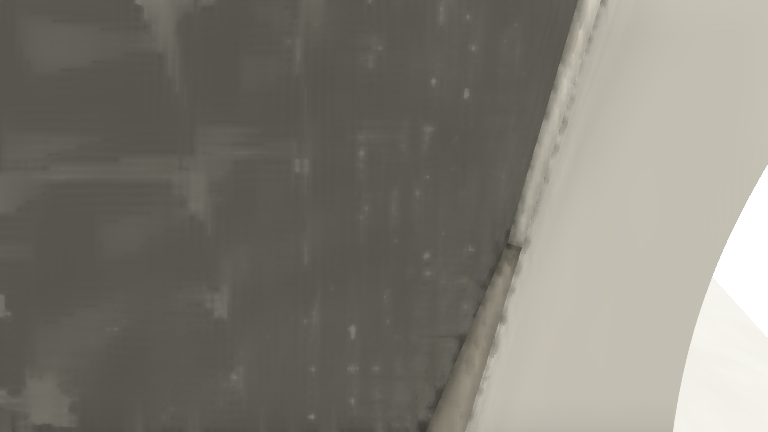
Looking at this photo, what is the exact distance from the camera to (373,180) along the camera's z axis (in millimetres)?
175

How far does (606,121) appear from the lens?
0.181 ft

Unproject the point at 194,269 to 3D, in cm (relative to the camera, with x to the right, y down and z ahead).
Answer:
(-6.5, 1.8, 9.2)

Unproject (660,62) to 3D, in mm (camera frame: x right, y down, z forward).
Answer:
(32, -18, 31)

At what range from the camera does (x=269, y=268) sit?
0.121 metres

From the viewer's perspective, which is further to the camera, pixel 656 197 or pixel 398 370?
pixel 398 370

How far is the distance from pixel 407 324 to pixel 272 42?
1.031 feet

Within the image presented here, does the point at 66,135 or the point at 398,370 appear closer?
the point at 66,135

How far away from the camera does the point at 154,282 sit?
0.083 metres

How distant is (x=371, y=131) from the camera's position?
159 millimetres

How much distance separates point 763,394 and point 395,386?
1.601 meters

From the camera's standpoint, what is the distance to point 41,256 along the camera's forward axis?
0.062 meters

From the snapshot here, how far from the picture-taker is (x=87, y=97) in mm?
61

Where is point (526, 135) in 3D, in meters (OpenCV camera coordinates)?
(0.522, -0.295, 0.994)

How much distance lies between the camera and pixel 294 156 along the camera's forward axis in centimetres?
11.6

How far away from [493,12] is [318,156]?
29.0cm

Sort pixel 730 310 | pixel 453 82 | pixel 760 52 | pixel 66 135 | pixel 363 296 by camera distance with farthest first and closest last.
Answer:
1. pixel 730 310
2. pixel 453 82
3. pixel 363 296
4. pixel 66 135
5. pixel 760 52

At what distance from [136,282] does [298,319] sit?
0.082 metres

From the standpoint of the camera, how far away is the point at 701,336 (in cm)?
126.2

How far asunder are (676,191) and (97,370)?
125 mm

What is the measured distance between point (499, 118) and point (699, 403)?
1.329 metres

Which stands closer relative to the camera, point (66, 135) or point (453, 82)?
point (66, 135)

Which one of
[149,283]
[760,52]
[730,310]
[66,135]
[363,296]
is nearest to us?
[760,52]
